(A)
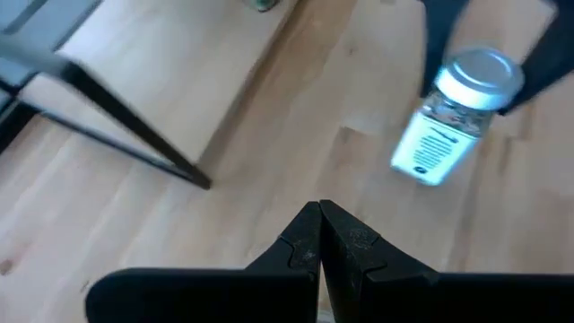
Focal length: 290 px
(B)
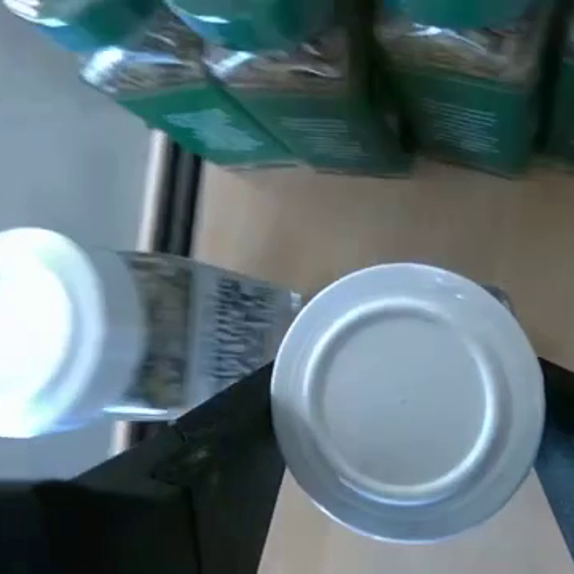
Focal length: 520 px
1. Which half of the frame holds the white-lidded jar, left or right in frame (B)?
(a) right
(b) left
b
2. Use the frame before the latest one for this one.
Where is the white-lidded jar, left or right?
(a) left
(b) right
b
